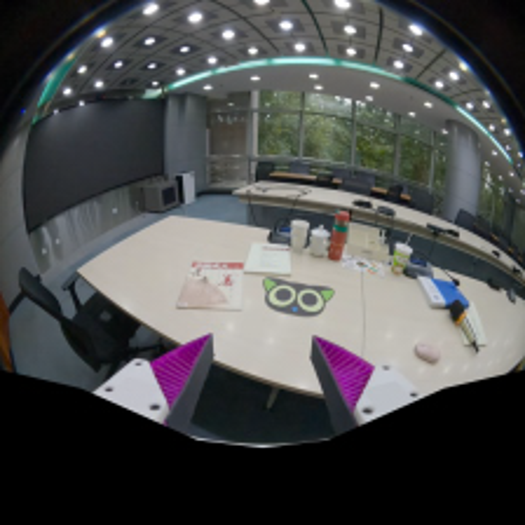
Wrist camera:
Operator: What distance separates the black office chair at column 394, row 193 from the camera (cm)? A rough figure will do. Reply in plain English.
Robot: 256 cm from the camera.
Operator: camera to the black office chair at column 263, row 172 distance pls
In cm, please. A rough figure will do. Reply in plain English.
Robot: It's roughly 451 cm from the lens.
